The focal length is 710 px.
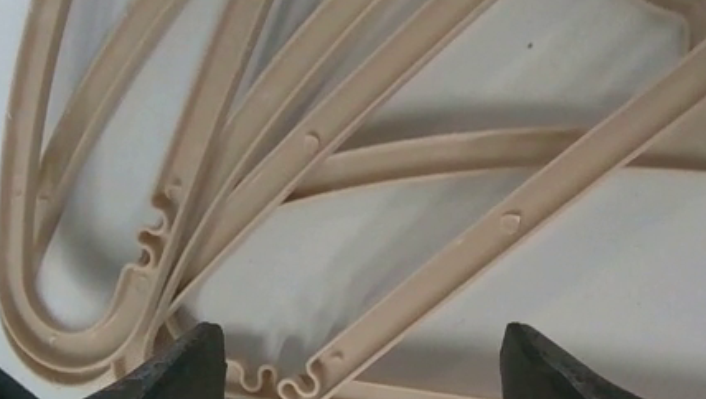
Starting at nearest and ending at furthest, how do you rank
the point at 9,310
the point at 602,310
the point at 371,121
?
the point at 602,310
the point at 371,121
the point at 9,310

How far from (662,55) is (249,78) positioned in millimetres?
150

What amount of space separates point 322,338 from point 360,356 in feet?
0.084

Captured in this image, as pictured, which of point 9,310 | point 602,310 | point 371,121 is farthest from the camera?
point 9,310

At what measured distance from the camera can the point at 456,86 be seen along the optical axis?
267 millimetres

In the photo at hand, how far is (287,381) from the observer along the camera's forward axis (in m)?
0.262

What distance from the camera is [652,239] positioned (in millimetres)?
243

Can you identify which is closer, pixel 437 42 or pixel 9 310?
pixel 437 42

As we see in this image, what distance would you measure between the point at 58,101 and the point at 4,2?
0.056 meters

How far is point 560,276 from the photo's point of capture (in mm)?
252

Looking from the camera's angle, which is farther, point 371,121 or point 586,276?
point 371,121

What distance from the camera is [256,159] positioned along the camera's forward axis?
0.271 m

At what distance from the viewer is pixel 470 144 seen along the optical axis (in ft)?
0.857

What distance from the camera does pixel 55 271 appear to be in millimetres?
319

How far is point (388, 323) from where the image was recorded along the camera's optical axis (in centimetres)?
25.2

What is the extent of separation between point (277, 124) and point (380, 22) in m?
0.053

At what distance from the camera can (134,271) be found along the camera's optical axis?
27.6 cm

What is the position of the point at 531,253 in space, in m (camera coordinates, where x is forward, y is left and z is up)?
(0.255, -0.065, -0.020)

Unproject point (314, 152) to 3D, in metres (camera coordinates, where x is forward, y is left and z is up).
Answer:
(0.268, 0.014, 0.017)

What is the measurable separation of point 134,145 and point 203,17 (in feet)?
0.202

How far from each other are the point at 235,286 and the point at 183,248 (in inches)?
1.12

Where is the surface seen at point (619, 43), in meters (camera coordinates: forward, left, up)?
(0.251, -0.093, 0.054)

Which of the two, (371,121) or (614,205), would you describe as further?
(371,121)
